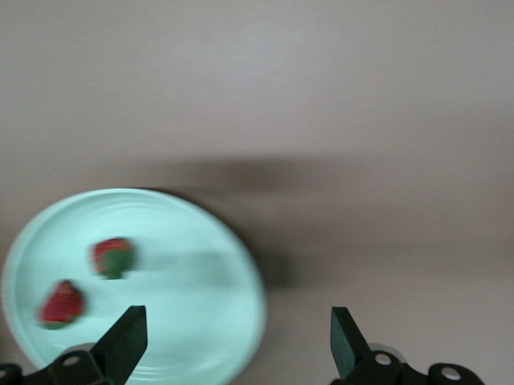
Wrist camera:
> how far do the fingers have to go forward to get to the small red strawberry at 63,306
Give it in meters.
About 0.081m.
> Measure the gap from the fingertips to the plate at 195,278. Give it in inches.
About 4.3in.
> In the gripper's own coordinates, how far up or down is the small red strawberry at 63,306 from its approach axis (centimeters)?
Down: 3.4cm.
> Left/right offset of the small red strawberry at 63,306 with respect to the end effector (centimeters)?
Left: 14.8cm.
